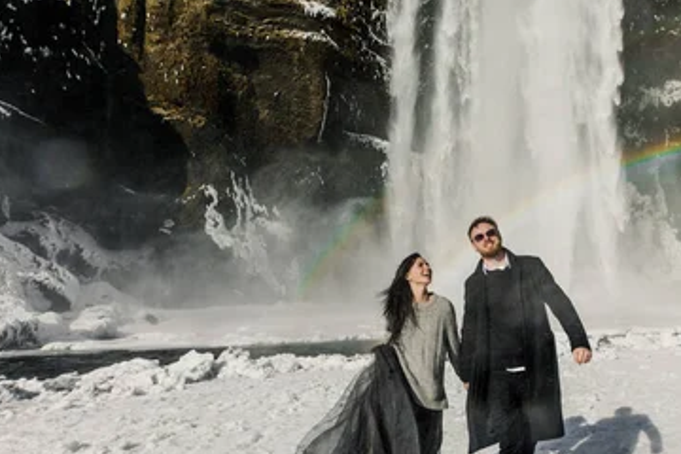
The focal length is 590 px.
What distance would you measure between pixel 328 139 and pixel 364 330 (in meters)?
14.2

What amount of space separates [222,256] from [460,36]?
15791mm

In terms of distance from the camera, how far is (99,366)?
13910 mm

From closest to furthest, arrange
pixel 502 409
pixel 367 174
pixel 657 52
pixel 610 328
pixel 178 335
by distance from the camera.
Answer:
pixel 502 409 < pixel 610 328 < pixel 178 335 < pixel 657 52 < pixel 367 174

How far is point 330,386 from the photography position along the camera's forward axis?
886 centimetres

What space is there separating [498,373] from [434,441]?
57cm

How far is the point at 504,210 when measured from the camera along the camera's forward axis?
90.3ft

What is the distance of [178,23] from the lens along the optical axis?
2821 cm

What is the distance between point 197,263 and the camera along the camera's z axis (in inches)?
1163

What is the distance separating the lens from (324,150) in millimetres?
30815

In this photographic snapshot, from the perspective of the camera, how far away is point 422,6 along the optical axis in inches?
1192

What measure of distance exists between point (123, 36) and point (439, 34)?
14.8 metres

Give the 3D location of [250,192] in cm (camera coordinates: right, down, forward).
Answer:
(-438, -173, 3037)

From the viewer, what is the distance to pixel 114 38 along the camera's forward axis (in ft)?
93.3

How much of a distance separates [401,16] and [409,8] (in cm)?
55

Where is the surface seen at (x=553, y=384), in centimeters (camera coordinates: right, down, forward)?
(123, 92, 328)

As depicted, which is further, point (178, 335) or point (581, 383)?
point (178, 335)

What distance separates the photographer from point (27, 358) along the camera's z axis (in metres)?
16.0

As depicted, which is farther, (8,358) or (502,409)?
(8,358)

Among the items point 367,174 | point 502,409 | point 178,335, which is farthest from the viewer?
point 367,174

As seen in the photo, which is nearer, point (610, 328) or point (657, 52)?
point (610, 328)

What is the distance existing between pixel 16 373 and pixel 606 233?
22248 millimetres

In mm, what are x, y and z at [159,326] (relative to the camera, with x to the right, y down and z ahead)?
(-6685, 3753, 23088)
